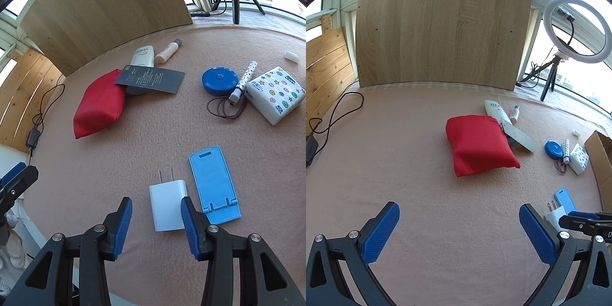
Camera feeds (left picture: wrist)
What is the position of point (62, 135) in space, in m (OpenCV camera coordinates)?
(-0.237, -0.049, 0.326)

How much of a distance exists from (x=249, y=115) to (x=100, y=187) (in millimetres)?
234

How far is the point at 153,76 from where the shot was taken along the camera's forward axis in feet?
0.68

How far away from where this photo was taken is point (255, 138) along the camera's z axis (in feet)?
0.45

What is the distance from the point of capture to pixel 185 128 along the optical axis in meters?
0.18

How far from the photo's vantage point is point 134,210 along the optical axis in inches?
6.92

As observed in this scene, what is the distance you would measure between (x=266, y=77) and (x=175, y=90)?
13.4 cm

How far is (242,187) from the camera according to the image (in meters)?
0.13

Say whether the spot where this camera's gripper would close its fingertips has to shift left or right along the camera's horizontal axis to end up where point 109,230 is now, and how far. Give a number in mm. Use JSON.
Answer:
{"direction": "left", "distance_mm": 29}

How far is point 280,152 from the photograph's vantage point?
0.388 feet

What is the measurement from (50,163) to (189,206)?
37.3 cm

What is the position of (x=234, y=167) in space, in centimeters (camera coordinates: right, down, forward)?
(9.0, 1.4, 14.0)

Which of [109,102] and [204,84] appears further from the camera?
[109,102]

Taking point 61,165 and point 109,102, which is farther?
point 61,165

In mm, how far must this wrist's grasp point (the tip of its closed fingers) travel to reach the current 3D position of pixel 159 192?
13

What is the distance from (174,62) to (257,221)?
10.88 inches

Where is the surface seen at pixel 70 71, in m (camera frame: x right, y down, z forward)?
(-0.354, -0.361, 0.480)

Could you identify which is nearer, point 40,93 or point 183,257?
point 183,257

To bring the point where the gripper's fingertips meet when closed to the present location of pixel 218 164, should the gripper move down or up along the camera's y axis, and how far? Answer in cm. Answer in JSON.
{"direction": "up", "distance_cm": 3.4}

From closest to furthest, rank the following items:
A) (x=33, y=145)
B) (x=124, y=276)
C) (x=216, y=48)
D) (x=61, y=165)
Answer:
(x=124, y=276) < (x=216, y=48) < (x=61, y=165) < (x=33, y=145)

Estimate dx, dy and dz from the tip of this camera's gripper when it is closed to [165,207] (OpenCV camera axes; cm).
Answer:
(0.8, 0.5, 0.2)

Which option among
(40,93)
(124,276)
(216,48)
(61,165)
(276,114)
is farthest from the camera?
(40,93)

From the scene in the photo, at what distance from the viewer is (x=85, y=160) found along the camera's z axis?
0.25m

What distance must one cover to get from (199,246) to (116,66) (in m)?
0.39

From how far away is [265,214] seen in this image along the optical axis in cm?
10.8

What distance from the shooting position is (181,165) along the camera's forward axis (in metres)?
0.17

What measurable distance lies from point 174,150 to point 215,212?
0.287 ft
